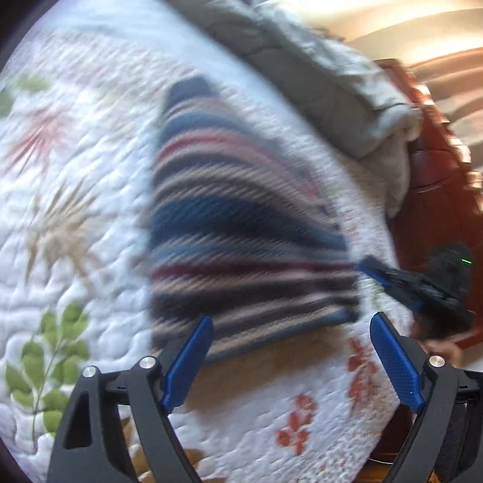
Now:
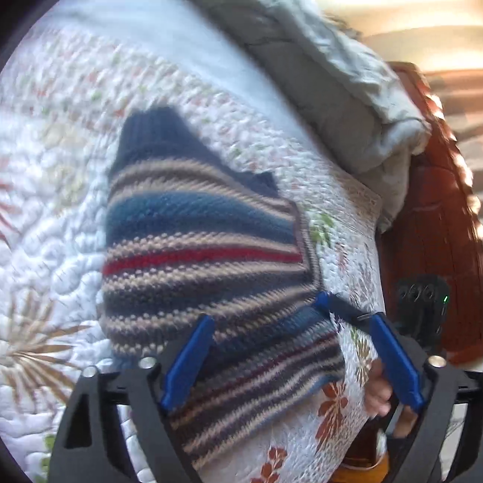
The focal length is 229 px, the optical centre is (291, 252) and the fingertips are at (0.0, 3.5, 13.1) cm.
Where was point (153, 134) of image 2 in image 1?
[191, 94]
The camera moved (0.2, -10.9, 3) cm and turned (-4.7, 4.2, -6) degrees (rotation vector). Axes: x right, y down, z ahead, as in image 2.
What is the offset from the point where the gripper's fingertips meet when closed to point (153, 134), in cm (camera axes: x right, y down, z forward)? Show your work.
Match in image 1: (191, 94)
Lens distortion: too large to triangulate
Estimated depth: about 12.8 cm
Right of the camera: about -10.1 cm
Down from the camera: about -8.6 cm
From the fingertips = (right, down, depth) - fingertips = (-10.1, -8.6, 12.8) - (0.0, 3.5, 13.1) = (-10.1, -12.1, -0.3) cm
If I closed now, would that point be between the fingertips? no
